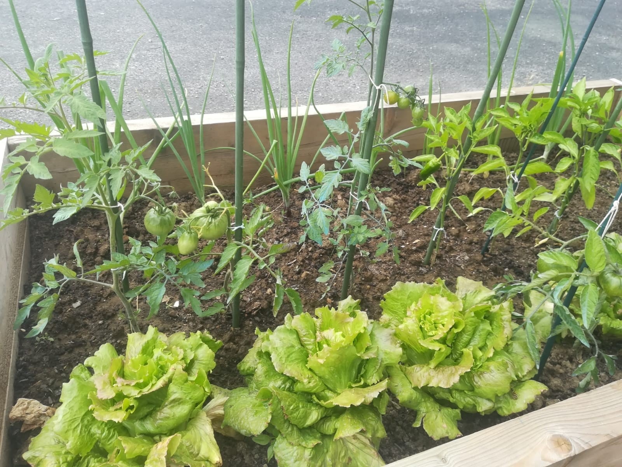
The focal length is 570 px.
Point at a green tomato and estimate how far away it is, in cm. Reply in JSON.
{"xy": [211, 220], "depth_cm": 84.2}
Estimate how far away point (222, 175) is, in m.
1.335
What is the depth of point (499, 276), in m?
1.201
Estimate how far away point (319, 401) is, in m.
0.829
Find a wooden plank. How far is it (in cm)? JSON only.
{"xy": [257, 119], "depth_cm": 128.1}
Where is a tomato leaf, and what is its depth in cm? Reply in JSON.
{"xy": [571, 323], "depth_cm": 77.7}
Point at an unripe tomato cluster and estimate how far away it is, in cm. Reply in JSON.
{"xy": [193, 225], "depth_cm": 84.6}
